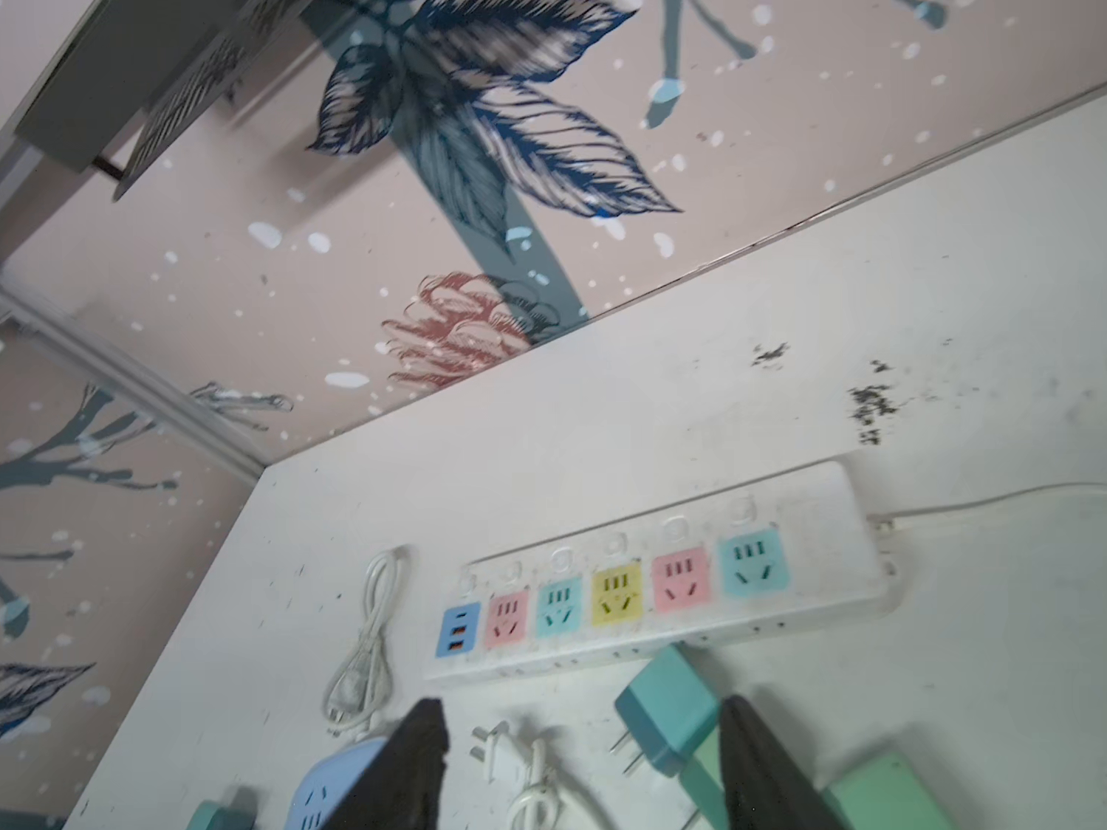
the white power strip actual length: 0.286 m
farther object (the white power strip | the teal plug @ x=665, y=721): the white power strip
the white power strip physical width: 0.079 m
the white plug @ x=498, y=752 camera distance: 0.292 m
